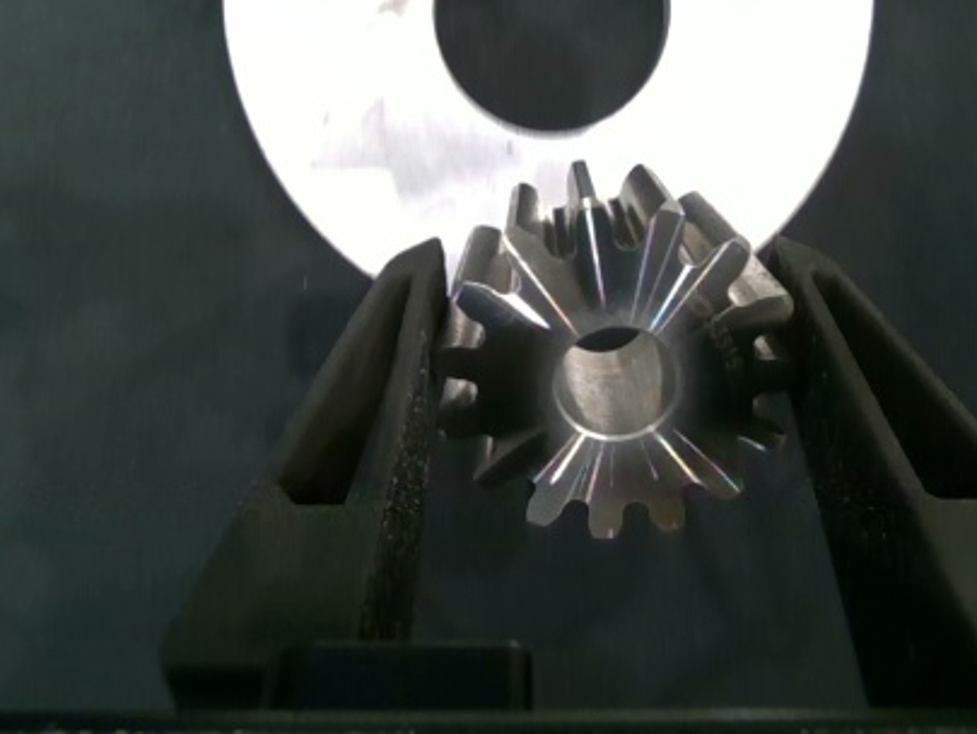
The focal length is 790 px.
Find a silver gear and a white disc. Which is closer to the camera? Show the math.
Silver gear: pixel (609, 360), depth: about 11.2 cm
White disc: pixel (401, 165), depth: about 17.3 cm
Compare the depths: 11.2 < 17.3
Closer: silver gear
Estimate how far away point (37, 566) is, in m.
0.203
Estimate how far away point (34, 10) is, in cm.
17.1
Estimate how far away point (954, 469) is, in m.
0.083
